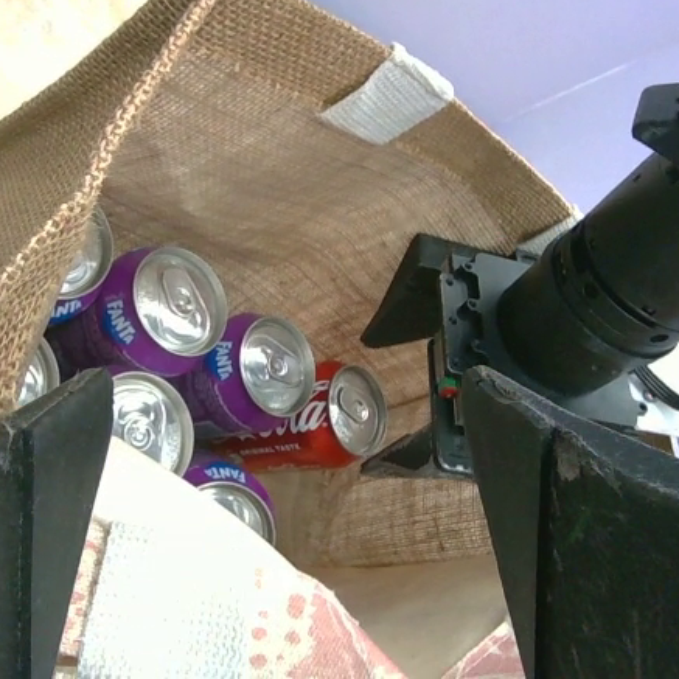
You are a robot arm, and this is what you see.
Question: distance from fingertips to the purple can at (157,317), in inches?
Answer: approx. 5.6 inches

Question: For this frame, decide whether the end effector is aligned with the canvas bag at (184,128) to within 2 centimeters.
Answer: nope

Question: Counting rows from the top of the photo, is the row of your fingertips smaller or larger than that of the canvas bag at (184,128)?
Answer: larger

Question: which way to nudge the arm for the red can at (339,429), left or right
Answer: right

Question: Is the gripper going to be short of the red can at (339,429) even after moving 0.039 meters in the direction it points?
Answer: yep

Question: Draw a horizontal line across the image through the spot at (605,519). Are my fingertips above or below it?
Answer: above

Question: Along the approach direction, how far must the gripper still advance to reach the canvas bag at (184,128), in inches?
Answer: approx. 4.6 inches

